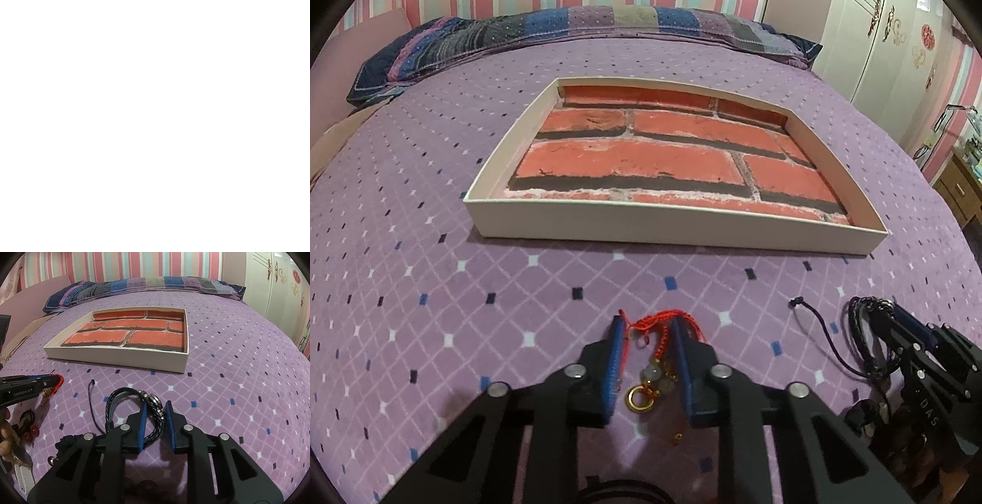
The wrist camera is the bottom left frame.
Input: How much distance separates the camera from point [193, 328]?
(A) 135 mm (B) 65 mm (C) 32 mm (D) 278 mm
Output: (D)
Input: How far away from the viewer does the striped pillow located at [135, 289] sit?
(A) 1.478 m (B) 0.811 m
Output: (B)
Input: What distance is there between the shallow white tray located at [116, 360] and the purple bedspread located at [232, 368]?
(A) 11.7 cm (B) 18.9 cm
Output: (B)
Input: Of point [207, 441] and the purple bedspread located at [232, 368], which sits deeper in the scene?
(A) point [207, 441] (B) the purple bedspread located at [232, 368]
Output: (B)
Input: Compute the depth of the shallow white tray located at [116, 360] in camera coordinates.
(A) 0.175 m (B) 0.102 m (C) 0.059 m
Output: (A)
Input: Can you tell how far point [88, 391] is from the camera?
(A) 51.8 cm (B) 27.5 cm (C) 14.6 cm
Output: (C)
